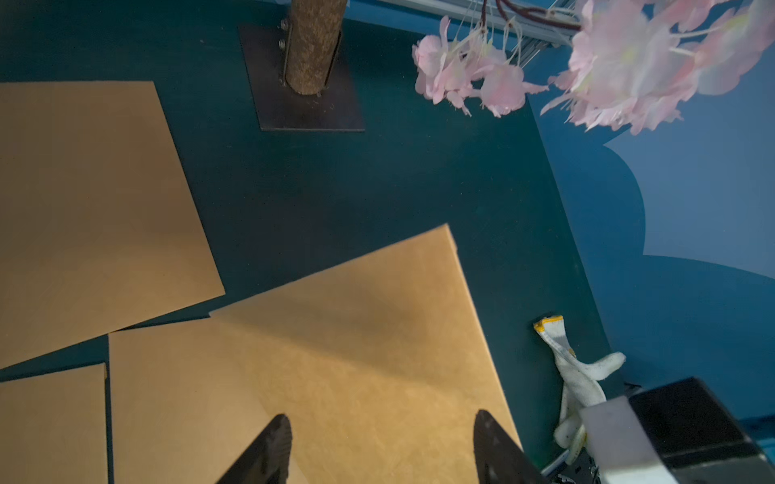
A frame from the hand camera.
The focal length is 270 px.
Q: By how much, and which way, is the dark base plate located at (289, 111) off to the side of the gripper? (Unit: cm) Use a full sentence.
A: To be in line with the dark base plate located at (289, 111), the fingertips should slide 12.1cm left.
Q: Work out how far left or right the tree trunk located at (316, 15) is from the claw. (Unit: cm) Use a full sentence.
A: The horizontal offset in the image from the tool tip to the tree trunk located at (316, 15) is 6.6cm left.
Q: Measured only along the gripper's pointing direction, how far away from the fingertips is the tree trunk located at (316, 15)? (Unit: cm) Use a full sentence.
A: The approach depth from the fingertips to the tree trunk located at (316, 15) is about 28.3cm.
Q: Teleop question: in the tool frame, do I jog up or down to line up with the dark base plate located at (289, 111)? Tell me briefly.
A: Go up.
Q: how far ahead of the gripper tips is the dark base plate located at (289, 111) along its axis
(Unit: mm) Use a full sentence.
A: Measured along the approach axis, the fingertips are short of the dark base plate located at (289, 111) by 336mm.
